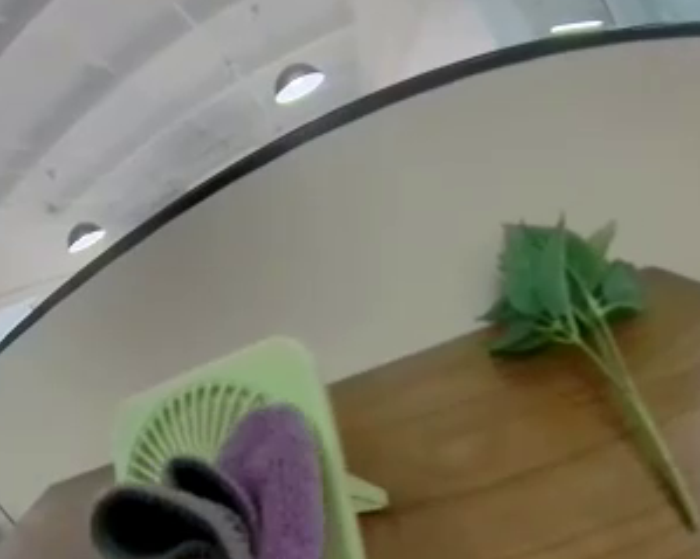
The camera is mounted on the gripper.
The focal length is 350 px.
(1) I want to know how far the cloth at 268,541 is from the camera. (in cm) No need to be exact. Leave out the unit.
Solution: 7
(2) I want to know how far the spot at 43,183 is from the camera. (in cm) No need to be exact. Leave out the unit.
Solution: 359
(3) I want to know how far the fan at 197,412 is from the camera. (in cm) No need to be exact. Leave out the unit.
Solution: 14
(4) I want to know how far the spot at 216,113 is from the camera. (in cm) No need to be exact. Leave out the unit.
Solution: 462
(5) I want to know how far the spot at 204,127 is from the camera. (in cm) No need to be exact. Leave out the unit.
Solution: 464
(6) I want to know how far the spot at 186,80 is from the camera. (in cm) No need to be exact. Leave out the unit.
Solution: 391
